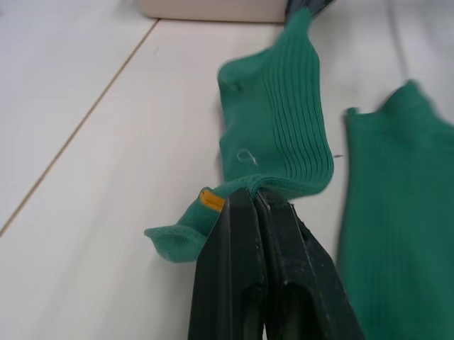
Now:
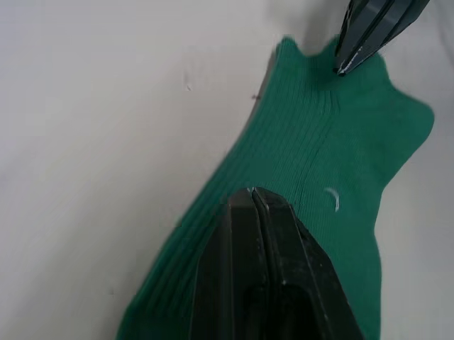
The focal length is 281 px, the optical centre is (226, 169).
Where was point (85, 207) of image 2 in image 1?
hidden
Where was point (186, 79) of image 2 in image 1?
hidden
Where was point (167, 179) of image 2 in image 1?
hidden
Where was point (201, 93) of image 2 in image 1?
hidden
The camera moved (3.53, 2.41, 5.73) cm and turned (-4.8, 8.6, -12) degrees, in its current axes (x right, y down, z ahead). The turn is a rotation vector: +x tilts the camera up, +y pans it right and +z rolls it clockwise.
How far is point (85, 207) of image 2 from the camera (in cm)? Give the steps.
In image 1: hidden, so can't triangulate
Estimated depth ≈ 12.4 cm
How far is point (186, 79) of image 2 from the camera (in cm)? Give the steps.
In image 1: hidden, so can't triangulate
Estimated depth ≈ 17.1 cm
